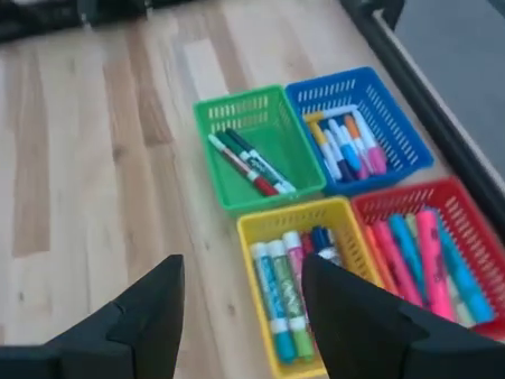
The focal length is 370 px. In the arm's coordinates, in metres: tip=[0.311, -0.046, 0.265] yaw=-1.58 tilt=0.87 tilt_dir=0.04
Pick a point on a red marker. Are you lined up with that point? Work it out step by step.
Red marker: at (263, 185)
Where the gripper would land if it went straight down: (234, 361)
Error right in the image ≈ 0.040 m
Error up in the image ≈ 0.188 m
Image right, in the arm's axes = (cos(yaw), sin(yaw)) = (cos(-1.58), sin(-1.58)) = (-0.009, -1.000)
Image up, in the arm's axes = (-sin(yaw), cos(yaw)) = (1.000, -0.009)
Move = error right * image right + error up * image up = 0.040 * (-0.009, -1.000) + 0.188 * (1.000, -0.009) = (0.188, -0.042) m
Target = tip + move = (0.311, -0.046) + (0.188, -0.042) = (0.499, -0.088) m
Distance to move = sqrt(0.188^2 + (-0.042)^2) = 0.193 m
Lined up (within 0.02 m)? 0.193 >= 0.02, so no
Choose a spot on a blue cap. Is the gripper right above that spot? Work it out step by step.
Blue cap: at (282, 338)
Where the gripper would land if it went straight down: (234, 361)
Error right in the image ≈ 0.046 m
Error up in the image ≈ 0.018 m
Image right, in the arm's axes = (cos(yaw), sin(yaw)) = (cos(-1.58), sin(-1.58)) = (-0.009, -1.000)
Image up, in the arm's axes = (-sin(yaw), cos(yaw)) = (1.000, -0.009)
Move = error right * image right + error up * image up = 0.046 * (-0.009, -1.000) + 0.018 * (1.000, -0.009) = (0.018, -0.046) m
Target = tip + move = (0.311, -0.046) + (0.018, -0.046) = (0.329, -0.092) m
Distance to move = sqrt(0.018^2 + (-0.046)^2) = 0.049 m
Lined up (within 0.02 m)? 0.049 >= 0.02, so no
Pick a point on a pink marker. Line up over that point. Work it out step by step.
Pink marker: at (427, 224)
Where the gripper would land if it went straight down: (234, 361)
Error right in the image ≈ 0.198 m
Error up in the image ≈ 0.123 m
Image right, in the arm's axes = (cos(yaw), sin(yaw)) = (cos(-1.58), sin(-1.58)) = (-0.009, -1.000)
Image up, in the arm's axes = (-sin(yaw), cos(yaw)) = (1.000, -0.009)
Move = error right * image right + error up * image up = 0.198 * (-0.009, -1.000) + 0.123 * (1.000, -0.009) = (0.121, -0.199) m
Target = tip + move = (0.311, -0.046) + (0.121, -0.199) = (0.432, -0.245) m
Distance to move = sqrt(0.121^2 + (-0.199)^2) = 0.233 m
Lined up before the move (within 0.02 m)? 0.233 >= 0.02, so no
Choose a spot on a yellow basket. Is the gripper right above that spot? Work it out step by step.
Yellow basket: at (263, 225)
Where the gripper would land if it went straight down: (234, 361)
Error right in the image ≈ 0.033 m
Error up in the image ≈ 0.123 m
Image right, in the arm's axes = (cos(yaw), sin(yaw)) = (cos(-1.58), sin(-1.58)) = (-0.009, -1.000)
Image up, in the arm's axes = (-sin(yaw), cos(yaw)) = (1.000, -0.009)
Move = error right * image right + error up * image up = 0.033 * (-0.009, -1.000) + 0.123 * (1.000, -0.009) = (0.123, -0.034) m
Target = tip + move = (0.311, -0.046) + (0.123, -0.034) = (0.434, -0.080) m
Distance to move = sqrt(0.123^2 + (-0.034)^2) = 0.128 m
Lined up (within 0.02 m)? 0.128 >= 0.02, so no
